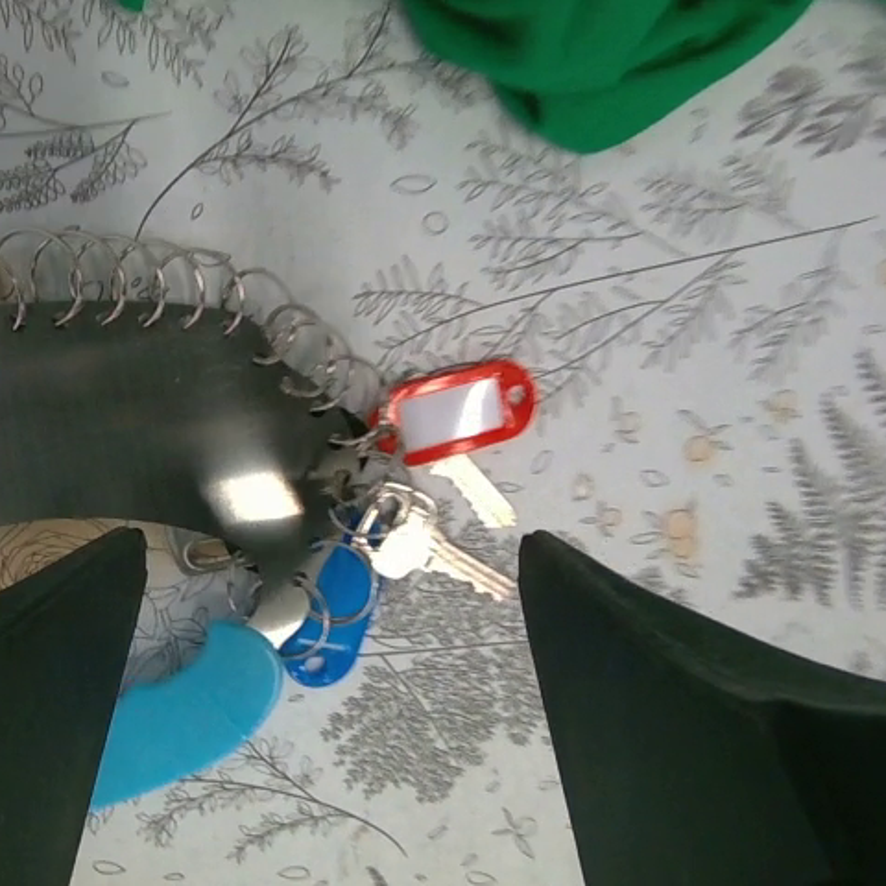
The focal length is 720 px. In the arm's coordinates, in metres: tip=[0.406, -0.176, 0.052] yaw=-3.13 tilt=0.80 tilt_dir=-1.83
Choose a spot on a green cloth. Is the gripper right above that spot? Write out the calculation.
Green cloth: pixel (589, 72)
Spot straight below the gripper: (295, 511)
Error right in the image ≈ 0.065 m
Error up in the image ≈ 0.104 m
Image right, in the arm's axes = (cos(yaw), sin(yaw)) = (cos(-3.13), sin(-3.13)) = (-1.000, -0.012)
Image up, in the arm's axes = (-sin(yaw), cos(yaw)) = (0.012, -1.000)
Move = error right · image right + error up · image up = 0.065 · (-1.000, -0.012) + 0.104 · (0.012, -1.000) = (-0.064, -0.105) m
Target = tip + move = (0.406, -0.176) + (-0.064, -0.105) = (0.342, -0.281) m
Distance to move = √((-0.064)² + (-0.105)²) = 0.123 m
Lined up (within 0.02 m)? 0.123 ≥ 0.02, so no
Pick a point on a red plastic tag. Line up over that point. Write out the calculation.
Red plastic tag: pixel (462, 410)
Spot straight below the gripper: (295, 511)
Error right in the image ≈ 0.046 m
Error up in the image ≈ 0.024 m
Image right, in the arm's axes = (cos(yaw), sin(yaw)) = (cos(-3.13), sin(-3.13)) = (-1.000, -0.012)
Image up, in the arm's axes = (-sin(yaw), cos(yaw)) = (0.012, -1.000)
Move = error right · image right + error up · image up = 0.046 · (-1.000, -0.012) + 0.024 · (0.012, -1.000) = (-0.046, -0.025) m
Target = tip + move = (0.406, -0.176) + (-0.046, -0.025) = (0.360, -0.201) m
Distance to move = √((-0.046)² + (-0.025)²) = 0.052 m
Lined up already (within 0.02 m)? 0.052 ≥ 0.02, so no
